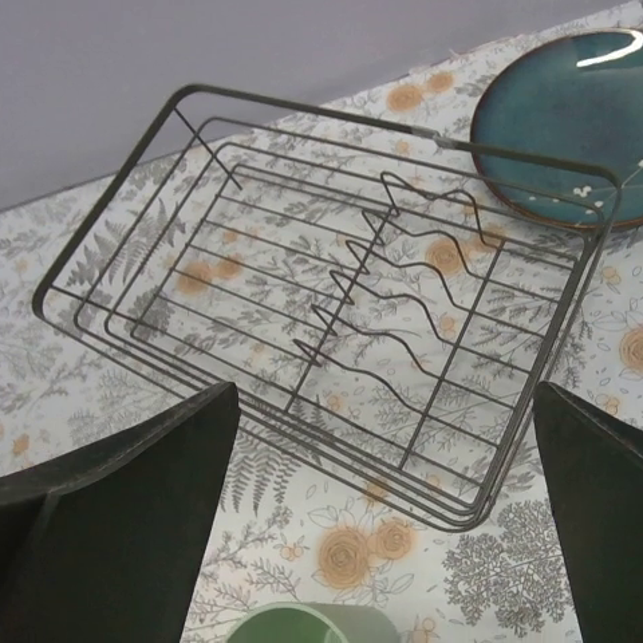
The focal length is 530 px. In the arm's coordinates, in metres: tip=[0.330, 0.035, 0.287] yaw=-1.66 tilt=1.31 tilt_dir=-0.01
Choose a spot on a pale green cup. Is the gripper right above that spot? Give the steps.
Pale green cup: pixel (279, 622)
Spot straight below the gripper: (482, 496)
Offset right in the image ~ -0.115 m
Offset up in the image ~ -0.075 m
Image right, in the arm's axes = (cos(yaw), sin(yaw)) = (cos(-1.66), sin(-1.66)) = (-0.089, -0.996)
Image up, in the arm's axes = (-sin(yaw), cos(yaw)) = (0.996, -0.089)
Move = offset right * image right + offset up * image up = -0.115 * (-0.089, -0.996) + (-0.075) * (0.996, -0.089) = (-0.064, 0.121) m
Target = tip + move = (0.330, 0.035) + (-0.064, 0.121) = (0.266, 0.156) m
Distance to move = sqrt((-0.064)**2 + 0.121**2) = 0.137 m
Lined up (within 0.02 m)? 0.137 >= 0.02, so no
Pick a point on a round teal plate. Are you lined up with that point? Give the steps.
Round teal plate: pixel (631, 101)
Spot straight below the gripper: (482, 496)
Offset right in the image ~ 0.154 m
Offset up in the image ~ 0.337 m
Image right, in the arm's axes = (cos(yaw), sin(yaw)) = (cos(-1.66), sin(-1.66)) = (-0.089, -0.996)
Image up, in the arm's axes = (-sin(yaw), cos(yaw)) = (0.996, -0.089)
Move = offset right * image right + offset up * image up = 0.154 * (-0.089, -0.996) + 0.337 * (0.996, -0.089) = (0.322, -0.183) m
Target = tip + move = (0.330, 0.035) + (0.322, -0.183) = (0.652, -0.148) m
Distance to move = sqrt(0.322**2 + (-0.183)**2) = 0.370 m
Lined up (within 0.02 m)? 0.370 >= 0.02, so no
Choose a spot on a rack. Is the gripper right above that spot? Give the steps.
Rack: pixel (324, 260)
Spot straight below the gripper: (482, 496)
Offset right in the image ~ -0.138 m
Offset up in the image ~ 0.224 m
Image right, in the arm's axes = (cos(yaw), sin(yaw)) = (cos(-1.66), sin(-1.66)) = (-0.089, -0.996)
Image up, in the arm's axes = (-sin(yaw), cos(yaw)) = (0.996, -0.089)
Move = offset right * image right + offset up * image up = -0.138 * (-0.089, -0.996) + 0.224 * (0.996, -0.089) = (0.235, 0.118) m
Target = tip + move = (0.330, 0.035) + (0.235, 0.118) = (0.565, 0.153) m
Distance to move = sqrt(0.235**2 + 0.118**2) = 0.263 m
Lined up (within 0.02 m)? 0.263 >= 0.02, so no
